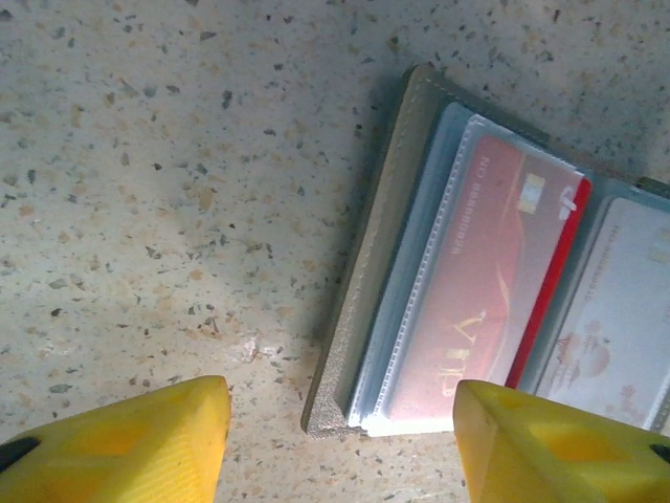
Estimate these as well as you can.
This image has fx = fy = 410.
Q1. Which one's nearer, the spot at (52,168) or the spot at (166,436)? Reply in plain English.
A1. Of the spot at (52,168) and the spot at (166,436), the lower depth value goes to the spot at (166,436).

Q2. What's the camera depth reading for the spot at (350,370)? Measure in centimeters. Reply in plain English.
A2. Relative to the camera, the spot at (350,370) sits at a depth of 12.0 cm.

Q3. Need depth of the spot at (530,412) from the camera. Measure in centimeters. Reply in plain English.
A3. The distance from the camera to the spot at (530,412) is 7.3 cm.

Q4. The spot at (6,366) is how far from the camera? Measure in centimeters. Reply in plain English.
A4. The spot at (6,366) appears at a camera distance of 9.5 cm.

